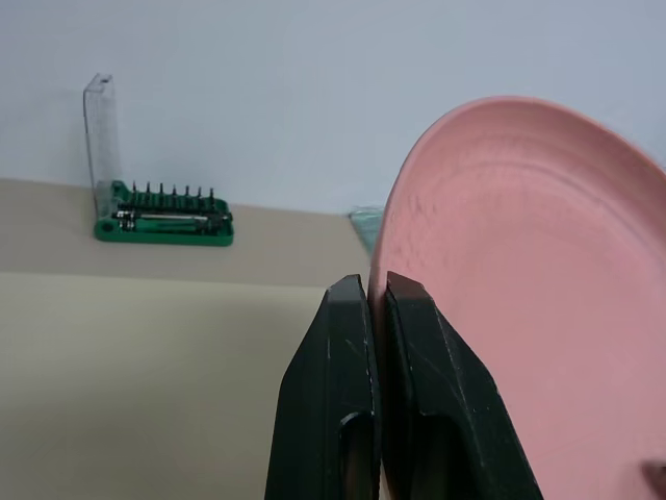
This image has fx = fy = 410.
Operator: How much distance separates the camera from the spot at [202, 185], in centimetres?
Robot: 56.7 centimeters.
Operator: What distance is the spot at [541, 292] from the camera at, in centimetres?
Robot: 14.7 centimeters.
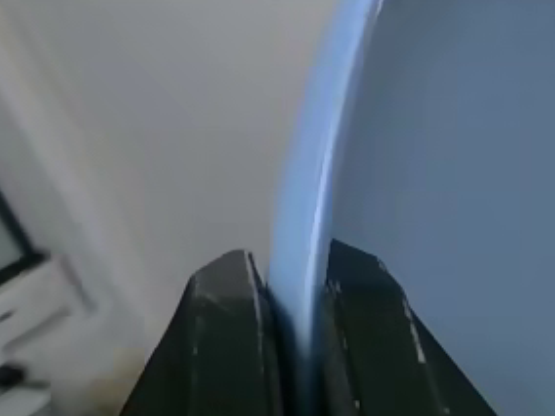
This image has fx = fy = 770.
Operator: How much distance separates the camera from the spot at [497, 90], in centimetres?
Robot: 13.6 centimeters.
Operator: What distance is the spot at [501, 75] from the camera at, in centimetres?
Robot: 13.7 centimeters.
